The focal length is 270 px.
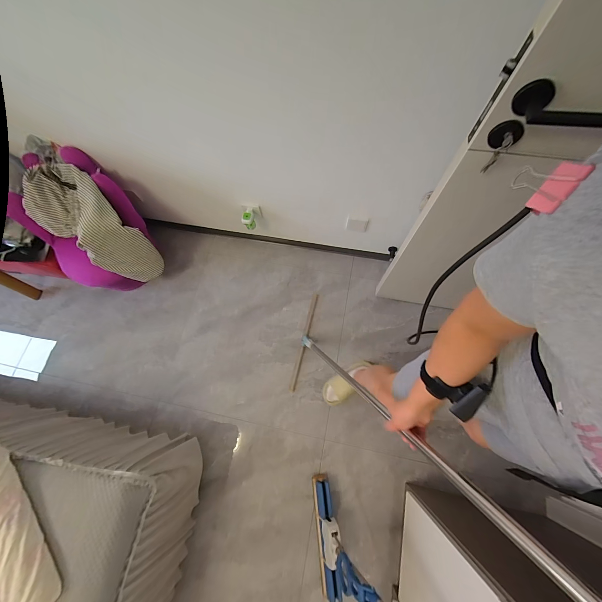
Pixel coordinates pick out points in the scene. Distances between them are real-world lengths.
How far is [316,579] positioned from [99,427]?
98.8cm

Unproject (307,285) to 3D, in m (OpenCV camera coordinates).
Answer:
(0.031, -0.081, 1.387)

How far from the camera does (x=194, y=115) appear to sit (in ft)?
2.59

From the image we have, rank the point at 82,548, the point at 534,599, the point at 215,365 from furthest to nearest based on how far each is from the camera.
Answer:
1. the point at 215,365
2. the point at 82,548
3. the point at 534,599

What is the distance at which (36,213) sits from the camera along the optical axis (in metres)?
1.03

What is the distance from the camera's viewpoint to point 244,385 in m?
1.24

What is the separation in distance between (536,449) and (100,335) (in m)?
1.66

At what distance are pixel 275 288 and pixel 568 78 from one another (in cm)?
114.6

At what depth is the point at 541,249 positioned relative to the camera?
7.47 inches

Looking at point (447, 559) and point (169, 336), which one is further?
point (169, 336)

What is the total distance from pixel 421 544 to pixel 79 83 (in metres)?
1.74

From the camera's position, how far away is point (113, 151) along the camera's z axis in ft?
3.41

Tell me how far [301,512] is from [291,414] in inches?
14.49

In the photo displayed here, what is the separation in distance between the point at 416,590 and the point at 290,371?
2.664ft

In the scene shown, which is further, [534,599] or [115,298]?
[115,298]

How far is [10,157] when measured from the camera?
3.877 feet

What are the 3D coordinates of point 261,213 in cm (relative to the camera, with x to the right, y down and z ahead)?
(-18.1, -39.9, 122.0)

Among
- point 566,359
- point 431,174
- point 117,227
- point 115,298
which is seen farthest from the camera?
point 115,298

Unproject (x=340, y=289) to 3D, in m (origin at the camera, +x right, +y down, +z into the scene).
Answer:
(0.202, -0.061, 1.385)

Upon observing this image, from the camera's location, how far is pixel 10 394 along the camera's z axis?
125.5 centimetres

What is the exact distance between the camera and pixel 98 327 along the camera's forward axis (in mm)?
1361

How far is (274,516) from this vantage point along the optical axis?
3.537ft

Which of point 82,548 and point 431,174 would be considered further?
point 431,174
